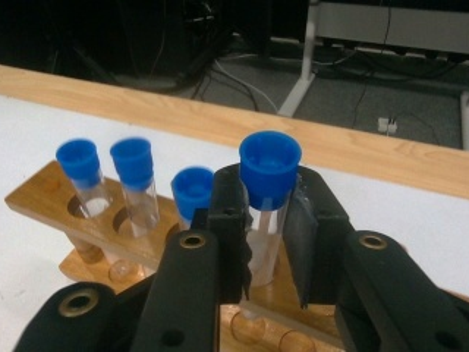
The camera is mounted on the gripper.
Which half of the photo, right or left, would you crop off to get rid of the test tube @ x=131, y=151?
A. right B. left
B. left
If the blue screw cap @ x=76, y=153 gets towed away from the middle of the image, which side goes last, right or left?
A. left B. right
B. right
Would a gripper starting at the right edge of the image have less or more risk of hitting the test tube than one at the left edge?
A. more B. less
B. less
